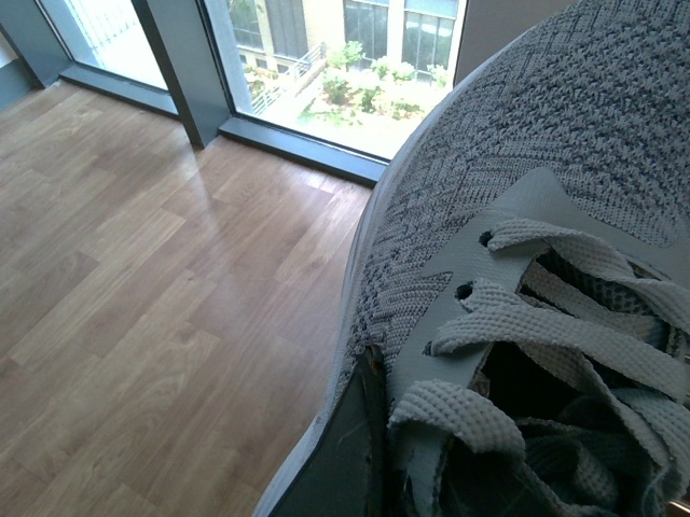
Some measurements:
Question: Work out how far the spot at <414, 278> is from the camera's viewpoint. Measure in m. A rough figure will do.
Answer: Its depth is about 0.09 m.

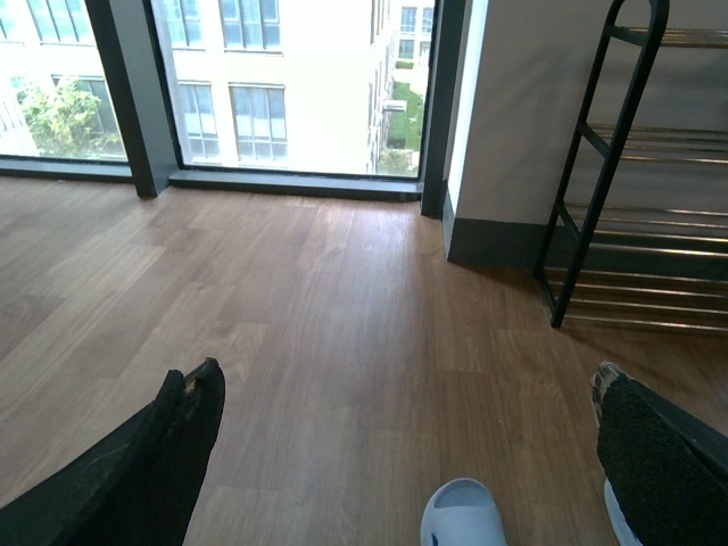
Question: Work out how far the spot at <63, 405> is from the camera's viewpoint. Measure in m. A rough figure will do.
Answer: Its depth is about 0.71 m.

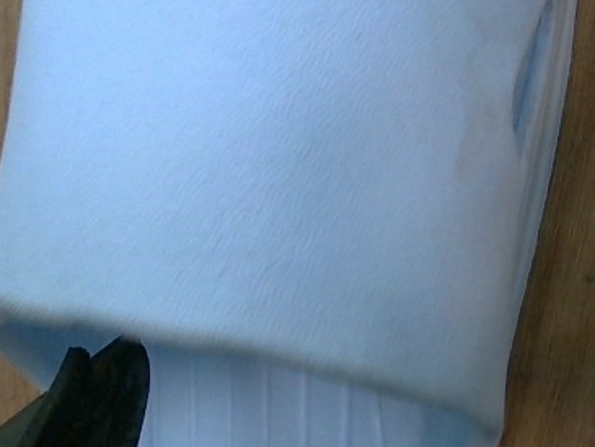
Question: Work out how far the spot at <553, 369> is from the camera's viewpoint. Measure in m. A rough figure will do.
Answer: Its depth is about 0.12 m.

